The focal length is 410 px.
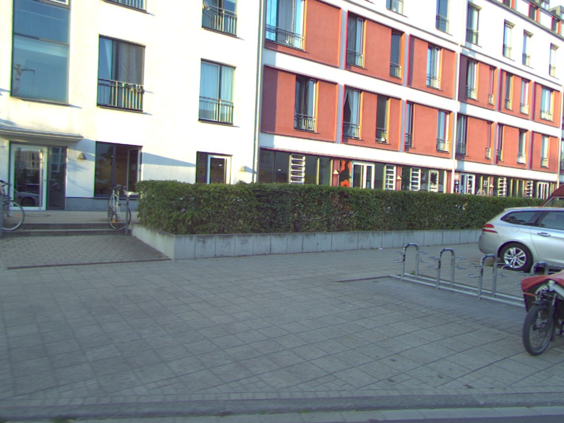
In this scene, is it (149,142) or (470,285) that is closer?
(470,285)

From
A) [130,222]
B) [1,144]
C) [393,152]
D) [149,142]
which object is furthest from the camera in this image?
[393,152]

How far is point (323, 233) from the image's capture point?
11075mm

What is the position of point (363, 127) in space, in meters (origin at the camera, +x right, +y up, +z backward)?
(4.18, 4.22, -22.04)

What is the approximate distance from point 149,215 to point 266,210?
2.85 m

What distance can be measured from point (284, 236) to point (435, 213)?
6.58 metres

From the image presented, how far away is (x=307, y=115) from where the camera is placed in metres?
19.8

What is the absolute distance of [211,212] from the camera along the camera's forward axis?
917 cm

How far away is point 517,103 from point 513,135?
2.53 meters

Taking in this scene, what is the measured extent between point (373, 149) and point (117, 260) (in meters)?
17.4

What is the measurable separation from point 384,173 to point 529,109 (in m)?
16.3

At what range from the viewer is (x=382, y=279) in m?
7.83

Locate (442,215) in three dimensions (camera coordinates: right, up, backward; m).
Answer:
(5.35, -0.13, -14.63)

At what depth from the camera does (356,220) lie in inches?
476

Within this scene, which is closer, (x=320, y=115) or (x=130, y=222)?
(x=130, y=222)

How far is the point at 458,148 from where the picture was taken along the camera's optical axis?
2778 cm

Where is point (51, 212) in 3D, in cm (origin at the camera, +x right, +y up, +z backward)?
(-676, -5, -1150)

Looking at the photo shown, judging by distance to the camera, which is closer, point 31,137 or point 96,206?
point 31,137

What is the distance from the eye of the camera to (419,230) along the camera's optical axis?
536 inches

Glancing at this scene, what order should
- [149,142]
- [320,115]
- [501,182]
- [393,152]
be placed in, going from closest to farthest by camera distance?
[149,142] → [320,115] → [393,152] → [501,182]

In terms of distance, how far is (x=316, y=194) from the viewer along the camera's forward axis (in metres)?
11.0

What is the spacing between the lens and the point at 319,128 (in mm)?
20128

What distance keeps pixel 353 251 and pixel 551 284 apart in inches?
254
